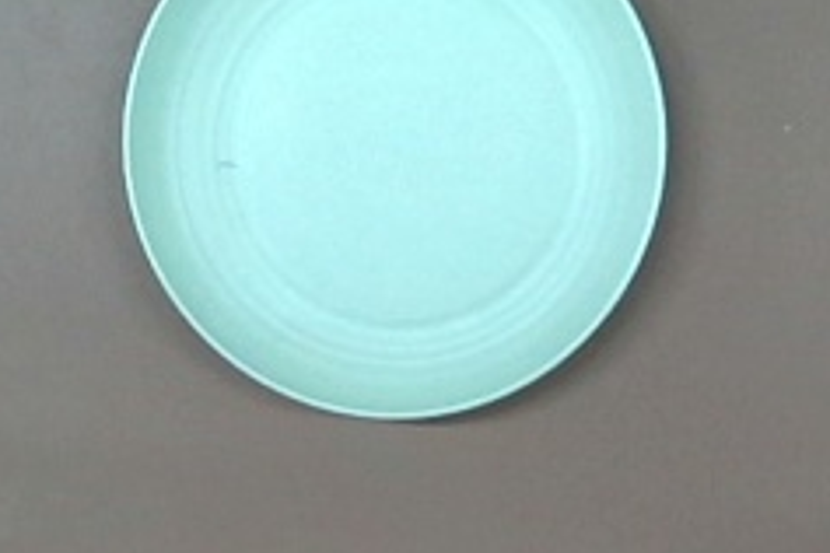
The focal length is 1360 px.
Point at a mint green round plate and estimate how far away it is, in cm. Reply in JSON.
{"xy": [393, 103], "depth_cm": 58.0}
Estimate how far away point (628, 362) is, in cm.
59.0
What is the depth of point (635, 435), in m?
0.594
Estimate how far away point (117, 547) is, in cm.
62.3
